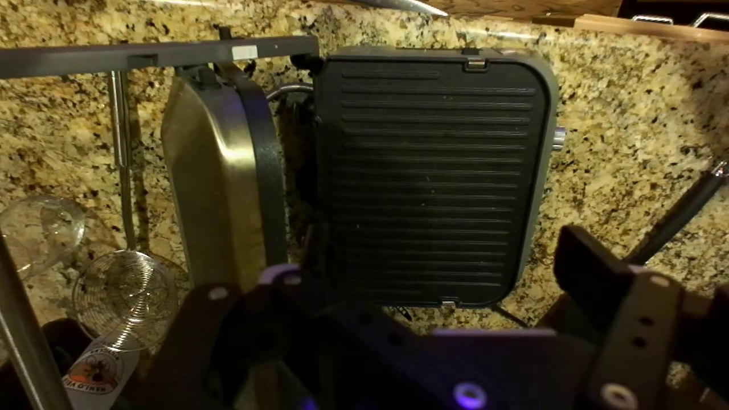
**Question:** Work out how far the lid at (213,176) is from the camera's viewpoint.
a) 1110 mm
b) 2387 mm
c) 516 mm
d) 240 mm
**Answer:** d

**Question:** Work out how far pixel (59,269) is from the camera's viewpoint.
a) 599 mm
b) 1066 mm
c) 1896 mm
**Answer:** a

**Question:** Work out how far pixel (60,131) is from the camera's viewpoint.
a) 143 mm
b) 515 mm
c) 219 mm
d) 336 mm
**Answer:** b

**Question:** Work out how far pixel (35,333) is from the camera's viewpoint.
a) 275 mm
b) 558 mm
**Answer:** a

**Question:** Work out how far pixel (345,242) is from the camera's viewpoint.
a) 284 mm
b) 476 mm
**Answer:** b

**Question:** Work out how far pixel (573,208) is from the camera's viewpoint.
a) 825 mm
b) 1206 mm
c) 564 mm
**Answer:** c

